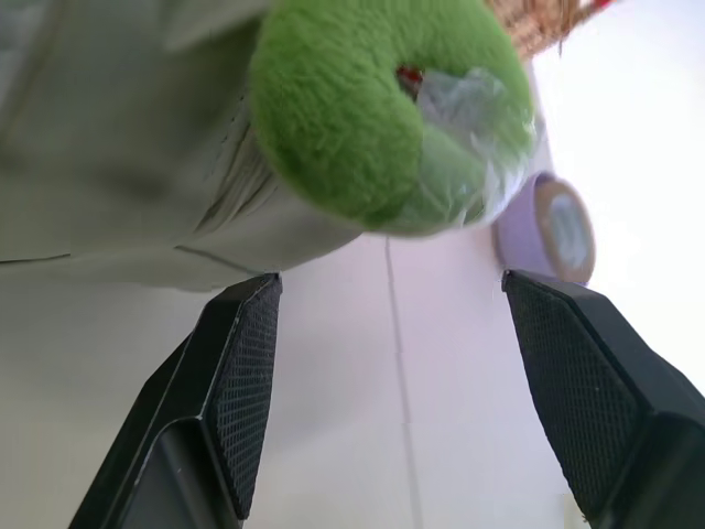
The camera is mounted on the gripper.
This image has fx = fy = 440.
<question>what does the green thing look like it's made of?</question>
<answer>Fuzzy plush fabric</answer>
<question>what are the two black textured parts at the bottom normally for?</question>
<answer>They're gripper jaws, used to grasp and hold objects.</answer>
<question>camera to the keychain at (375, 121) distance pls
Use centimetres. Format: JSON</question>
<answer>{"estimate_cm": 6.8}</answer>
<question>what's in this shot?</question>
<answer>A gripper's two black jaws are open over a white surface, with a fuzzy green ring-shaped object, beige fabric, a purple roll that looks like tape and part of something woven nearby.</answer>
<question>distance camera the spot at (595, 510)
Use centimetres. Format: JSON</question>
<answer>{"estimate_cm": 6.6}</answer>
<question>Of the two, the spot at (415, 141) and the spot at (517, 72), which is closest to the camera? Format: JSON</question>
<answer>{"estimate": "spot at (415, 141)"}</answer>
